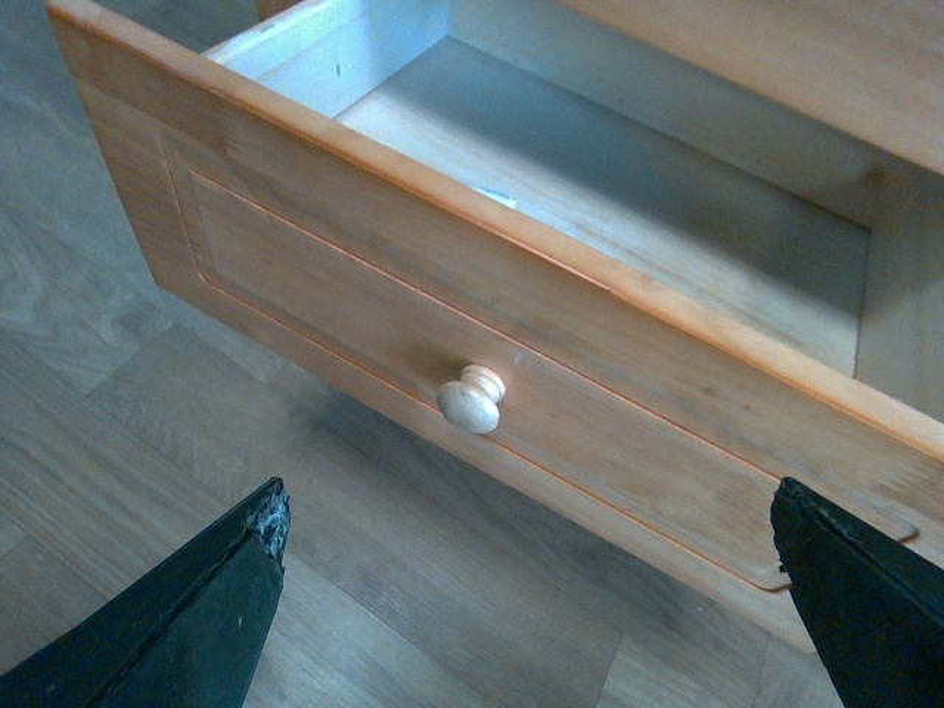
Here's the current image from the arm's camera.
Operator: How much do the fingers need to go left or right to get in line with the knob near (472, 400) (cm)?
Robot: Left 0.9 cm
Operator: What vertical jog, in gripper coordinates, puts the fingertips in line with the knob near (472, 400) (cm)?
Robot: Down 4.9 cm
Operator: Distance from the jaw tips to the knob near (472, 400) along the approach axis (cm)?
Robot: Roughly 10.2 cm
